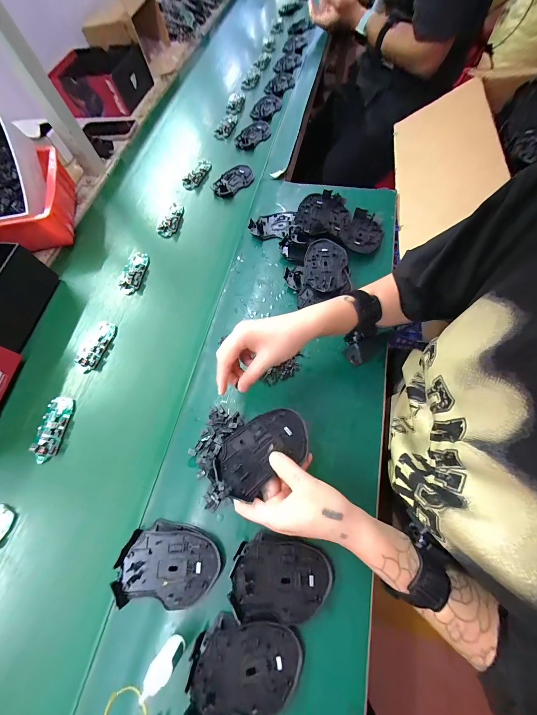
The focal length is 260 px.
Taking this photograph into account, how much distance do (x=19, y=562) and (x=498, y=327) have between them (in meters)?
0.616

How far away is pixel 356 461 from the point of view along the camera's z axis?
387mm

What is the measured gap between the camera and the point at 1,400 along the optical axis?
43.8 cm

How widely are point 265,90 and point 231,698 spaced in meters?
1.223

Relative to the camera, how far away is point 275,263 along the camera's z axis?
0.510 m

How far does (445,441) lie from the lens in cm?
26.3

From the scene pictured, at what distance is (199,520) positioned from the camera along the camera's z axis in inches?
13.70

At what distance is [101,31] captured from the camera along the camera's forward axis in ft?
2.495

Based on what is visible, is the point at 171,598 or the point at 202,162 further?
the point at 202,162

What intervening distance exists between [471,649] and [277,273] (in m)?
0.535

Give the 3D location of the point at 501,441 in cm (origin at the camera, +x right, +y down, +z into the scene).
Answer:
(17.9, 6.5, 20.4)

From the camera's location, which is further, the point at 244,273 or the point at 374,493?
the point at 244,273

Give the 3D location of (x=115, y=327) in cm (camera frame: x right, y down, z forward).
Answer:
(-28.6, -5.7, 49.4)

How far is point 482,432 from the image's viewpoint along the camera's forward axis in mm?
224

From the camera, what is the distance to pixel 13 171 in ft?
1.648

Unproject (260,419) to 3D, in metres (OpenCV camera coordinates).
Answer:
(-0.010, 0.075, 0.321)

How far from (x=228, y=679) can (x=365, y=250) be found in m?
0.616

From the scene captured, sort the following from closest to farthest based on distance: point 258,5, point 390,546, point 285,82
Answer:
point 390,546
point 285,82
point 258,5

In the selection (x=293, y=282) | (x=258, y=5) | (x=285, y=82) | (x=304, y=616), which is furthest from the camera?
(x=258, y=5)

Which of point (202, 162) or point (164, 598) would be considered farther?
point (202, 162)

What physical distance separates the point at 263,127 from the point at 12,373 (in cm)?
79.4

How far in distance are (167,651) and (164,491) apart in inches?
6.26

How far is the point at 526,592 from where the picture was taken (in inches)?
6.58
